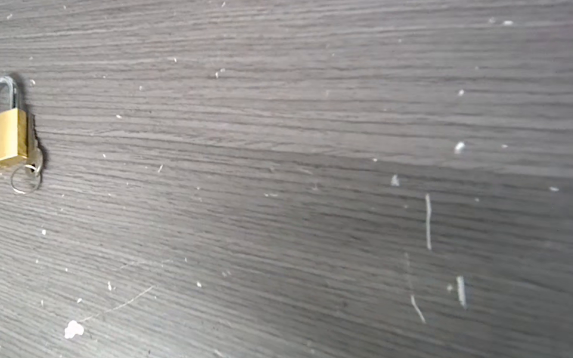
[request] Is the separation between the spot at pixel column 149, row 31 and the camera under 3 in? True or false?
[reply] False
[request] How far does the camera sit from the spot at pixel column 464, row 273 in inches? Round it. Tell me briefly.
[reply] About 6 in.
[request] What's the z-distance of the spot at pixel column 169, row 250 from the camera in inches? Round it. Answer in a sentence.
[reply] Its depth is about 7 in.
[request] Estimate depth: the spot at pixel column 335, row 111. Measure in inches. Round it. Tell me briefly.
[reply] Estimated at 6 in.
